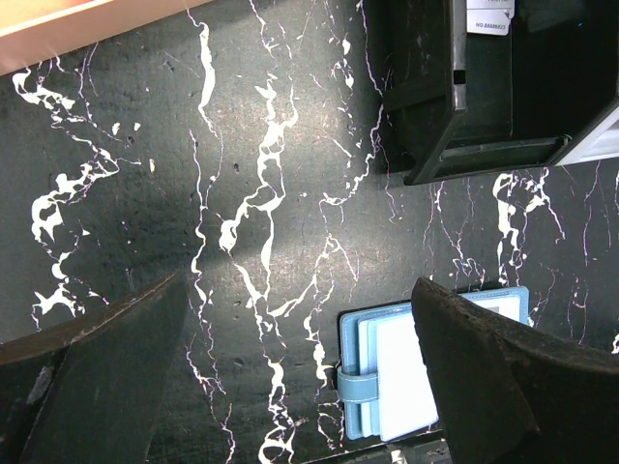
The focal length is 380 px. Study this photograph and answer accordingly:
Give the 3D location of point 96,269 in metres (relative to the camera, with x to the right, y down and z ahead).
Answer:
(-0.127, 0.021, 0.231)

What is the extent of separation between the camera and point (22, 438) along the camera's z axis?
65 mm

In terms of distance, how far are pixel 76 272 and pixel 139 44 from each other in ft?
0.459

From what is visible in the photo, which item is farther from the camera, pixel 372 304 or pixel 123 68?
pixel 372 304

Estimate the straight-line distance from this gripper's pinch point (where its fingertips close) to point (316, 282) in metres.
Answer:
0.122

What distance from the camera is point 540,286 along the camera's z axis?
12.78 inches

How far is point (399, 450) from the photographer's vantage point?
1.041ft

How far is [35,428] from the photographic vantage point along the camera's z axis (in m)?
0.066

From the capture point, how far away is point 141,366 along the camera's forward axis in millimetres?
108

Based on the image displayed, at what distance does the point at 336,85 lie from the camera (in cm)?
25.1

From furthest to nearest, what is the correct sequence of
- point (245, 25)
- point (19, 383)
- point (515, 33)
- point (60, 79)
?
1. point (515, 33)
2. point (245, 25)
3. point (60, 79)
4. point (19, 383)

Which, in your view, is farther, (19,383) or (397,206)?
(397,206)

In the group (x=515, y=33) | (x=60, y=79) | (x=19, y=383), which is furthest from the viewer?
(x=515, y=33)

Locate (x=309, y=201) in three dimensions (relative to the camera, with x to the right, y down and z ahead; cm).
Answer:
(0.4, -2.3, 25.9)

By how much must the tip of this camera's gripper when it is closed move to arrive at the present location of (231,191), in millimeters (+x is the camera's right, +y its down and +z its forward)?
(-44, -47, 96)

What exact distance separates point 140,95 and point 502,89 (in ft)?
0.828

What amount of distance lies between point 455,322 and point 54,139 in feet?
0.749

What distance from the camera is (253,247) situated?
0.835 feet

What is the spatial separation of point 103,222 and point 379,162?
0.185 m

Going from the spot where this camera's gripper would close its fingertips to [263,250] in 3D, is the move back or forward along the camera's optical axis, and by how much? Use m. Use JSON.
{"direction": "forward", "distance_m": 0.107}

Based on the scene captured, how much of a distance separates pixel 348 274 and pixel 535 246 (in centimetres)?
16.9

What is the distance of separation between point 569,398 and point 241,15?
0.246m

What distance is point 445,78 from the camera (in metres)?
0.190

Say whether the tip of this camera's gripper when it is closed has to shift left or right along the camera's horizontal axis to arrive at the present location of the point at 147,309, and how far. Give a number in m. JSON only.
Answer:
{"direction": "left", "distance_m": 0.044}

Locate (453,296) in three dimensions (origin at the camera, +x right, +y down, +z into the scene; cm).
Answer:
(4.6, 1.9, 11.6)

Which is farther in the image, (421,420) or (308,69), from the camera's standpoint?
(421,420)

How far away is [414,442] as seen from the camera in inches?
12.59
